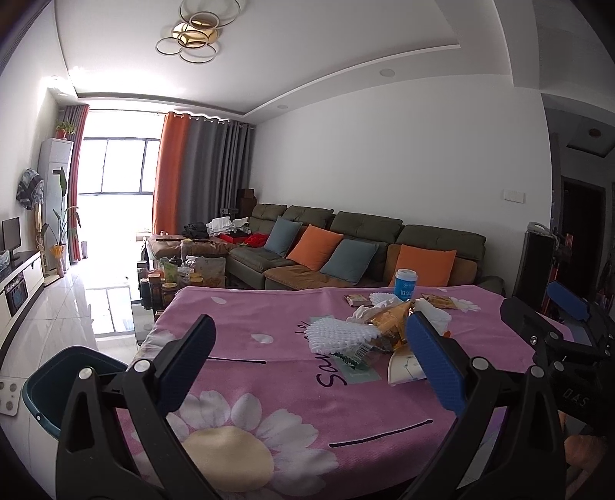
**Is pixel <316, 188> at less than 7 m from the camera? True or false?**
True

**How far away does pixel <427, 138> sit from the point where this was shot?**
Around 1.8 m

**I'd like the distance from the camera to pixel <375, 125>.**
Around 2.2 m

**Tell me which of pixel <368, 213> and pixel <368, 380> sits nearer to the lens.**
Pixel <368, 380>

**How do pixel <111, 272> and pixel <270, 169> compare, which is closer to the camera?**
Pixel <111, 272>

